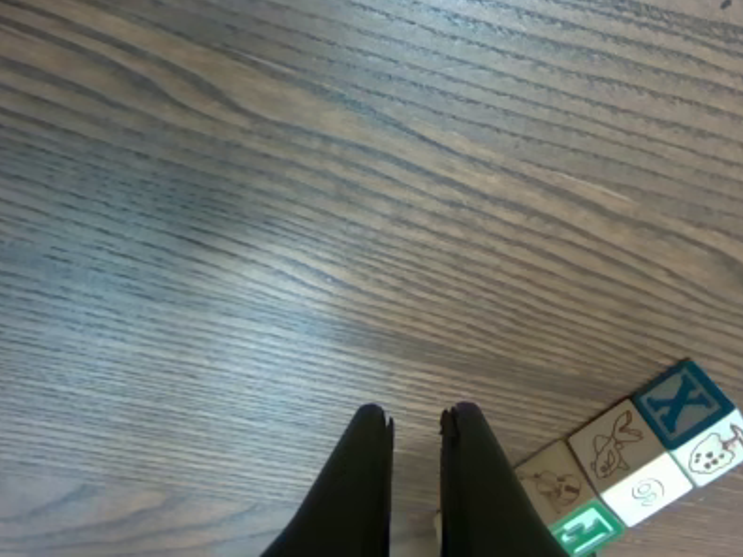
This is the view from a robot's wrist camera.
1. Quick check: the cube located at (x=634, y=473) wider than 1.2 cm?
Yes
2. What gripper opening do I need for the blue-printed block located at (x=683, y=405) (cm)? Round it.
Around 3 cm, I'd say.
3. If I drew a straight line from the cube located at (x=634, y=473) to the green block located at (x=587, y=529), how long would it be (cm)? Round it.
Close to 3 cm.
